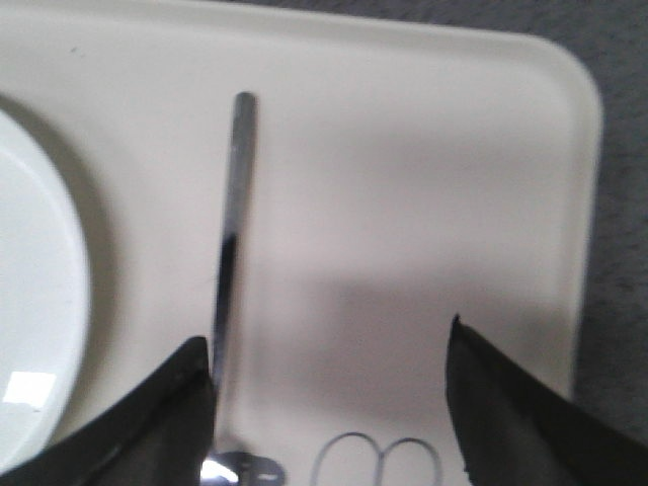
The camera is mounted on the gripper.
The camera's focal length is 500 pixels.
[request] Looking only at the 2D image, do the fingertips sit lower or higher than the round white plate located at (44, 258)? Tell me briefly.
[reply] The fingertips are lower in the 2D image.
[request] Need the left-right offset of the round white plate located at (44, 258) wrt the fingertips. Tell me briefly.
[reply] Close to 11.1 centimeters left.
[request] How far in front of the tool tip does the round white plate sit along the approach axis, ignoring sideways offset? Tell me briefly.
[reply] Looks like 8.1 centimeters.
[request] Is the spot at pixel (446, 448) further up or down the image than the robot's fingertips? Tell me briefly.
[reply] The spot at pixel (446, 448) is further down in the image.
